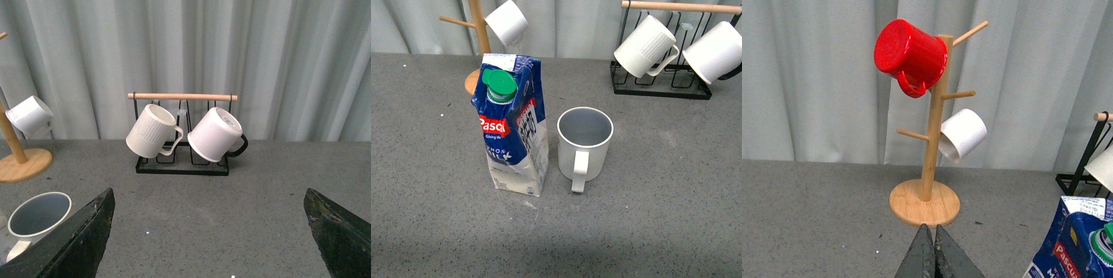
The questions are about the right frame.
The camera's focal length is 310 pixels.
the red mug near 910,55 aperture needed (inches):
3.7
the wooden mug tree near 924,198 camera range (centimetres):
56.0
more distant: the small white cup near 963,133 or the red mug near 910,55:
small white cup
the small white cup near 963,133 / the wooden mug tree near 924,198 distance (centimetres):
14.0
